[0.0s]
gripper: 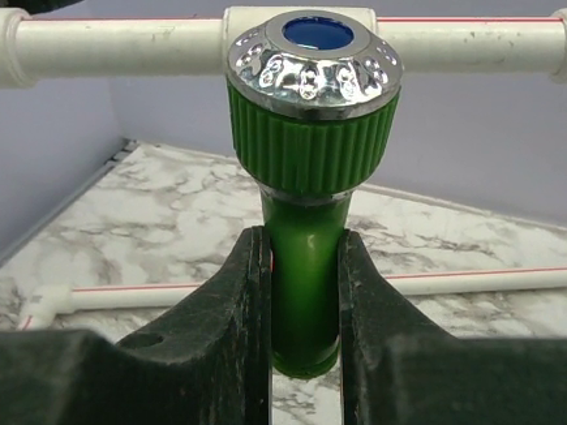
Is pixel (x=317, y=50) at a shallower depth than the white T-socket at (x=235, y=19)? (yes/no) Yes
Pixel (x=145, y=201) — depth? ~755 mm
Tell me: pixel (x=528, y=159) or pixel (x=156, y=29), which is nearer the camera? Pixel (x=156, y=29)
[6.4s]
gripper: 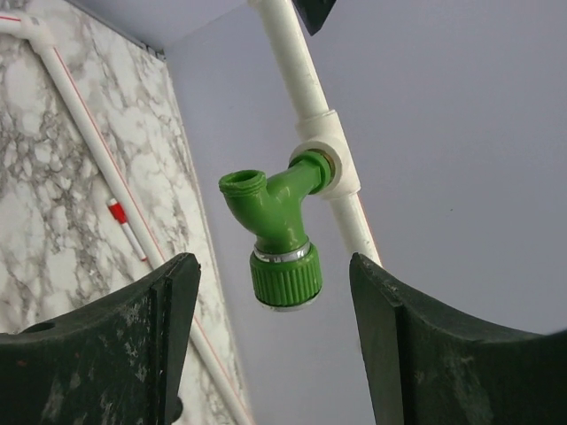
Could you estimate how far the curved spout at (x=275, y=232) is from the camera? ~165 mm
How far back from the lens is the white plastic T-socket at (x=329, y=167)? ~222 mm
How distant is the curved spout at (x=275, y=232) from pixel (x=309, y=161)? ~69 mm
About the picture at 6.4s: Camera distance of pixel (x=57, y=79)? ~496 mm
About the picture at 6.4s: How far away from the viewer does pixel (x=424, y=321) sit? ~73 mm
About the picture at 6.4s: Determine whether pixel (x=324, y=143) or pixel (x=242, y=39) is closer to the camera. Pixel (x=324, y=143)
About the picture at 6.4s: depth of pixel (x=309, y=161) ~216 mm
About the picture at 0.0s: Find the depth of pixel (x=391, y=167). ~738 mm
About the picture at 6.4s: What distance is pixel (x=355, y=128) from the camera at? ~674 mm
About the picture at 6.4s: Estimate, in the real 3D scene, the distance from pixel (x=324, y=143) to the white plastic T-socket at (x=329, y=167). ~17 mm
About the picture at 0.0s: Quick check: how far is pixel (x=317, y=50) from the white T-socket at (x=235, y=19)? ~118 mm
